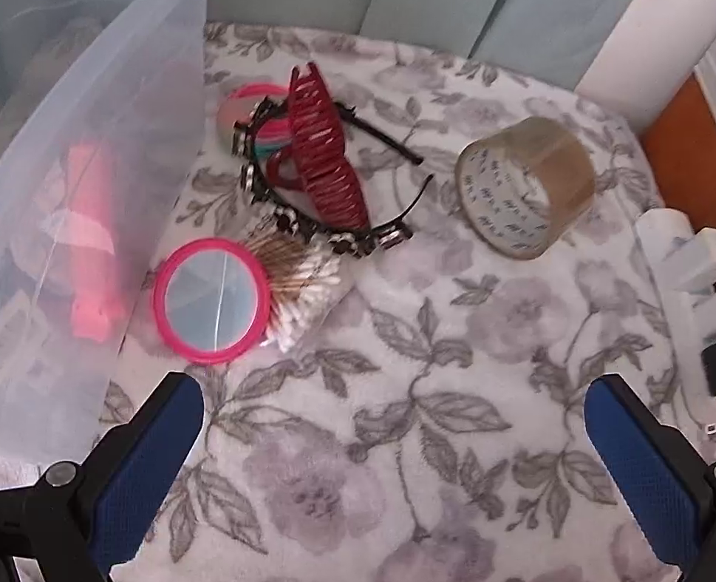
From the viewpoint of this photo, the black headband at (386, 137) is 32.4 centimetres away.
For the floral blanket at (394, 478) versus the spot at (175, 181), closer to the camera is the floral blanket at (394, 478).
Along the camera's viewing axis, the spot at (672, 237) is 29.2 centimetres out.
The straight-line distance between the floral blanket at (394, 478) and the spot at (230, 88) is 31.2 centimetres.
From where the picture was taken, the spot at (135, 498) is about 7.5 centimetres away.
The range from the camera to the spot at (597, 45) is 37.5 centimetres.
